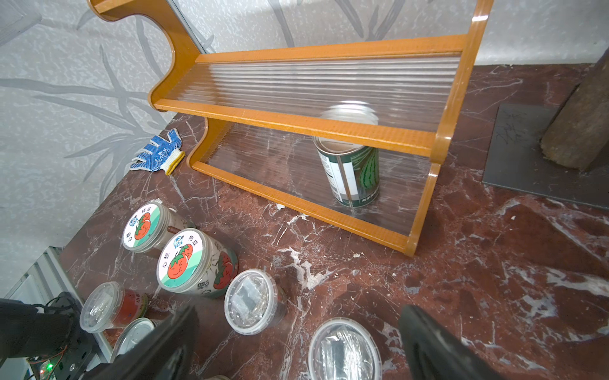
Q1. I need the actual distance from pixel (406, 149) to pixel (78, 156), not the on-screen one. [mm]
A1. The distance is about 823 mm.

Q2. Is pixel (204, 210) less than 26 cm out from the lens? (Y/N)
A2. N

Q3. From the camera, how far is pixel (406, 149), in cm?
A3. Estimated at 18.7 cm.

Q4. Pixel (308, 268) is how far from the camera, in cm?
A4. The camera is 32.3 cm from pixel (308, 268).

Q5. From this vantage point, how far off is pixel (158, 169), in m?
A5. The camera is 0.586 m from pixel (158, 169).

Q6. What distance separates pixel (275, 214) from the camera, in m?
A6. Depth: 0.390 m.

